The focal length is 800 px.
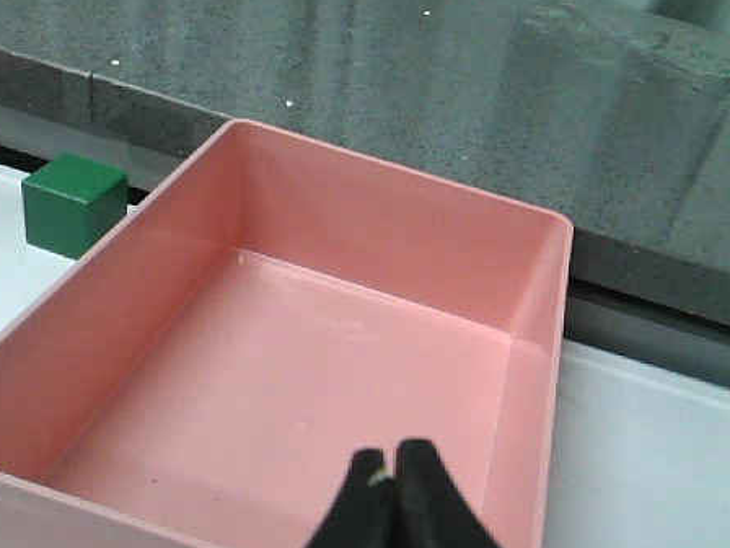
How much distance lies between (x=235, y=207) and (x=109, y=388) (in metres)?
0.170

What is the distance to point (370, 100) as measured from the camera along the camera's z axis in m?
0.637

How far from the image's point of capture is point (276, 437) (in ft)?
1.477

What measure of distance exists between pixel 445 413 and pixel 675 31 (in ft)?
2.389

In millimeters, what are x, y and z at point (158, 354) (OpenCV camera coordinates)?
(-123, 48, 484)

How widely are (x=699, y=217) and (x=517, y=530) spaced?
33.8 cm

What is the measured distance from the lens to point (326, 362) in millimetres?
509

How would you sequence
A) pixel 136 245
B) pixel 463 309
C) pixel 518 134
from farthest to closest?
1. pixel 518 134
2. pixel 463 309
3. pixel 136 245

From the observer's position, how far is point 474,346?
553mm

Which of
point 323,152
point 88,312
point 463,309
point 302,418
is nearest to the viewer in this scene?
point 88,312

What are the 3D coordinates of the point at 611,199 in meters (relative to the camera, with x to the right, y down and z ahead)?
(0.180, -0.054, 0.581)

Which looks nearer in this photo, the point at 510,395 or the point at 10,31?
the point at 510,395

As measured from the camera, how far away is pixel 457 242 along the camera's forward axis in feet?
1.783

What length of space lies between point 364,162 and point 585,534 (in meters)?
0.266

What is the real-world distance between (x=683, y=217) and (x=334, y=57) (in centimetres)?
31.8

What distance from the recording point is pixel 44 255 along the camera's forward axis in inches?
21.76

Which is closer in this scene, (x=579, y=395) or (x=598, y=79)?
(x=579, y=395)

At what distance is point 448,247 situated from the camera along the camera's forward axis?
546mm

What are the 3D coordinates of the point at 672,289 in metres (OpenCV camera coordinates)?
(0.208, 0.011, 0.540)

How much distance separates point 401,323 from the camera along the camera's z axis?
0.557 meters

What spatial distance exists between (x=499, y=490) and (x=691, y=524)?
0.137 m

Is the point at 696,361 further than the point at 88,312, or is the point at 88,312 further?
the point at 696,361

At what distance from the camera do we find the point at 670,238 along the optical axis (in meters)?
0.548
